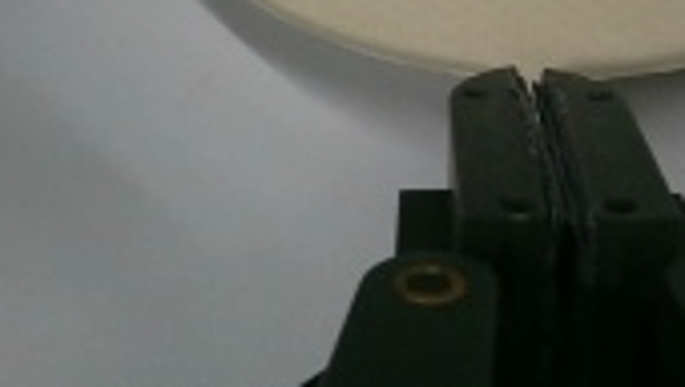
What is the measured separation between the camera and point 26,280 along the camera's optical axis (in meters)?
0.139

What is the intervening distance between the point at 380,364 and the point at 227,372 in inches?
2.76

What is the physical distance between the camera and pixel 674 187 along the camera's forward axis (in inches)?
4.68

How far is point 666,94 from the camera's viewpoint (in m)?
0.108

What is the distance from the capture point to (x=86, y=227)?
13.9 centimetres

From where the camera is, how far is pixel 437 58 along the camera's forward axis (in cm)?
10.8

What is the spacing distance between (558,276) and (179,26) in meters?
0.088

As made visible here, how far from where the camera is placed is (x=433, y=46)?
0.109m

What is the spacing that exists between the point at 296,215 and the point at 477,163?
0.053m

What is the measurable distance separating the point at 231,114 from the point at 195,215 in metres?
0.016

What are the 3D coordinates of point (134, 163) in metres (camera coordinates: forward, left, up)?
(0.140, 0.031, 0.005)

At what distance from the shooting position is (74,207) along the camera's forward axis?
141 millimetres

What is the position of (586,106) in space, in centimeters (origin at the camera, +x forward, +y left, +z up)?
(8.9, -2.6, 0.9)

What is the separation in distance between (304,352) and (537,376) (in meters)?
0.052

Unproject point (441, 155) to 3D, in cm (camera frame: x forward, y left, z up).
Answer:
(12.2, -1.4, 0.5)

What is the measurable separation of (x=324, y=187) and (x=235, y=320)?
22 mm

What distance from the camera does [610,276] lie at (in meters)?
0.073

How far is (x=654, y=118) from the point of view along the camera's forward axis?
10.9 centimetres
